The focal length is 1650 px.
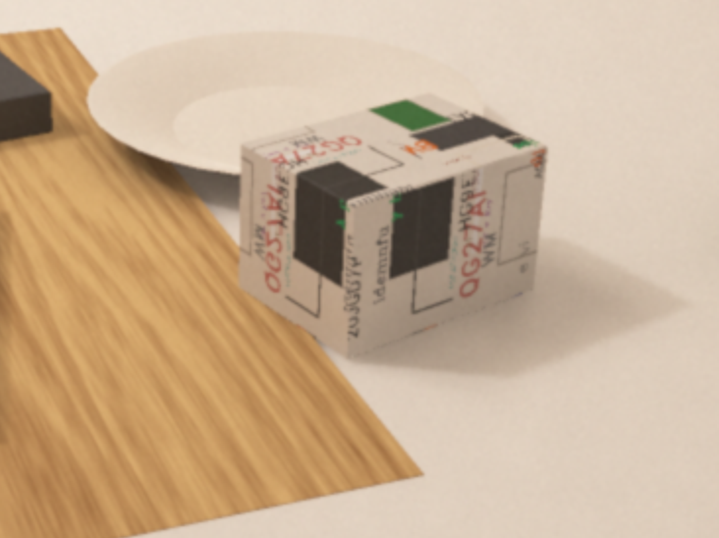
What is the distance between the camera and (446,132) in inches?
26.23

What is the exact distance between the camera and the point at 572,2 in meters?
1.04

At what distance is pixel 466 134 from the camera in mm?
665

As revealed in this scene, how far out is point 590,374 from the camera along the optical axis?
632 millimetres

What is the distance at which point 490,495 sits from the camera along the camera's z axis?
21.96 inches

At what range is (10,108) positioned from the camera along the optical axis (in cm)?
79.7
